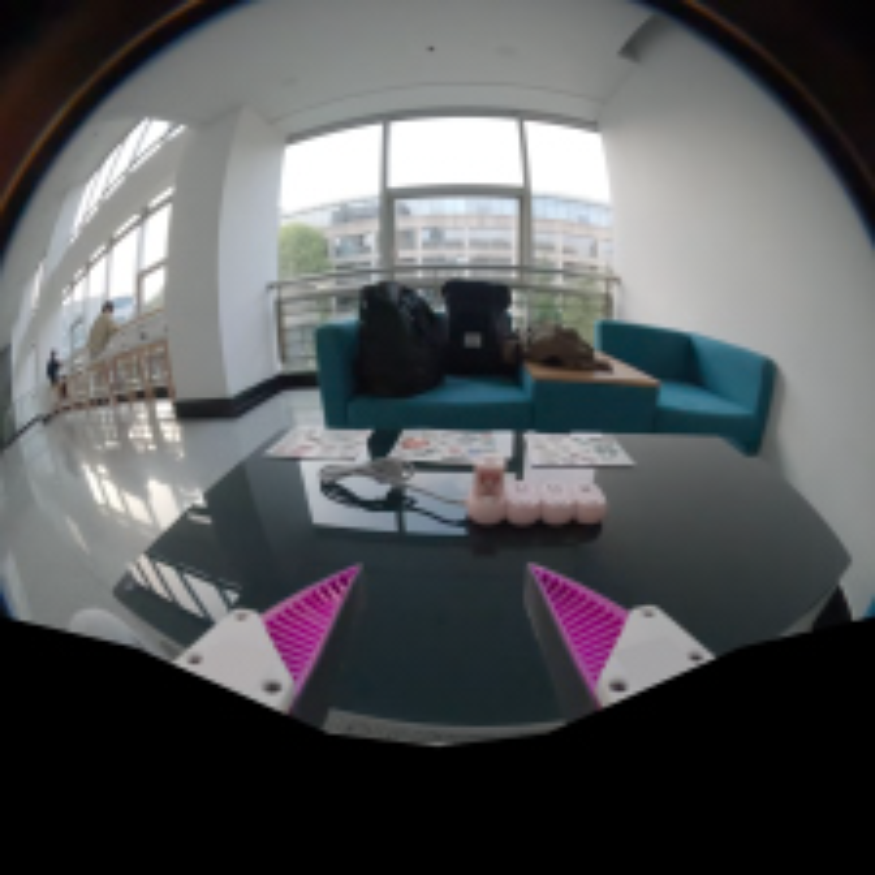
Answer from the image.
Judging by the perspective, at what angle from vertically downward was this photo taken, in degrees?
67
